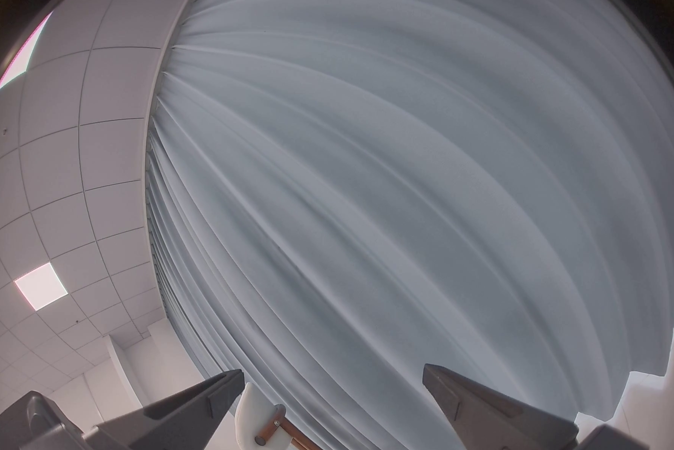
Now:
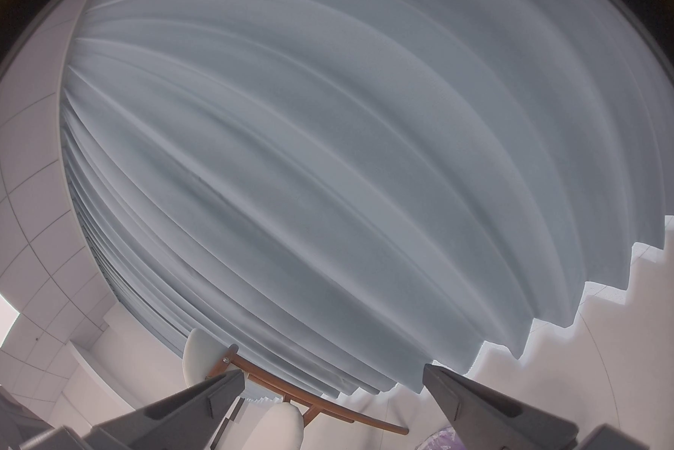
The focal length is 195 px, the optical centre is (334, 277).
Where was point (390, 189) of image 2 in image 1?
[463, 304]
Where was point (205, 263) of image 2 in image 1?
[269, 323]
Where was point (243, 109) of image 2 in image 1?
[334, 205]
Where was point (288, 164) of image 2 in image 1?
[367, 257]
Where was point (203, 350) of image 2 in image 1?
[256, 408]
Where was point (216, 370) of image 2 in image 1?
[266, 431]
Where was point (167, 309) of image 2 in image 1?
[215, 345]
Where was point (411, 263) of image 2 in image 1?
[468, 359]
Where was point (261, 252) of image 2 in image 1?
[327, 327]
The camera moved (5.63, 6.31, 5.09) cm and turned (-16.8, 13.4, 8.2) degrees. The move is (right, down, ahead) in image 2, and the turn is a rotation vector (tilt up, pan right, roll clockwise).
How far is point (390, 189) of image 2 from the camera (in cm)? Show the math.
In image 1: (463, 304)
Lens distortion: too large to triangulate
Depth by eye ≈ 28.5 cm
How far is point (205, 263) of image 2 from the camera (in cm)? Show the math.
In image 1: (269, 323)
Lens distortion: too large to triangulate
Depth by eye ≈ 58.5 cm
